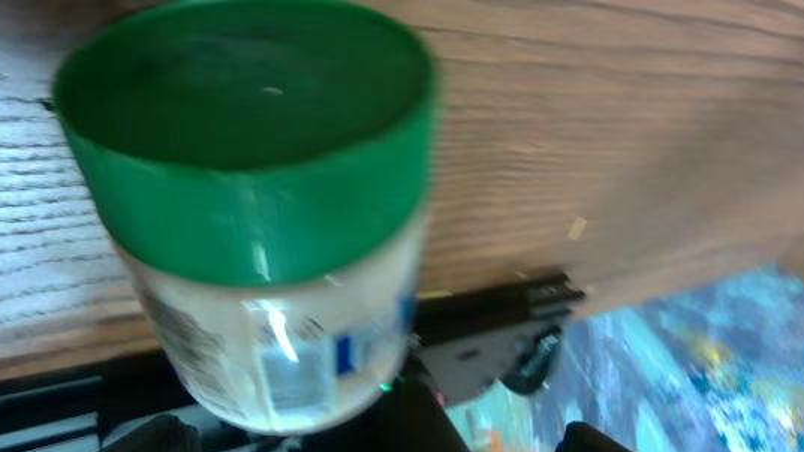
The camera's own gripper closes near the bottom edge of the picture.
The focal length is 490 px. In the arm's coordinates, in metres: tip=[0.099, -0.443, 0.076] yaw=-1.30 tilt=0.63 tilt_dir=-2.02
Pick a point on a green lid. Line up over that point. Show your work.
Green lid: at (246, 107)
Going straight down, the gripper lands at: (235, 197)
Offset right in the image ~ -0.002 m
Offset up in the image ~ 0.053 m
Image right, in the arm's axes = (cos(yaw), sin(yaw)) = (cos(-1.30), sin(-1.30)) = (0.267, -0.964)
Image up, in the arm's axes = (-sin(yaw), cos(yaw)) = (0.964, 0.267)
Move = offset right * image right + offset up * image up = -0.002 * (0.267, -0.964) + 0.053 * (0.964, 0.267) = (0.051, 0.016) m
New position = tip + move = (0.099, -0.443) + (0.051, 0.016) = (0.150, -0.427) m
Length of the move = sqrt(0.051**2 + 0.016**2) = 0.053 m
Lined up before the move (within 0.02 m)? 0.053 >= 0.02, so no
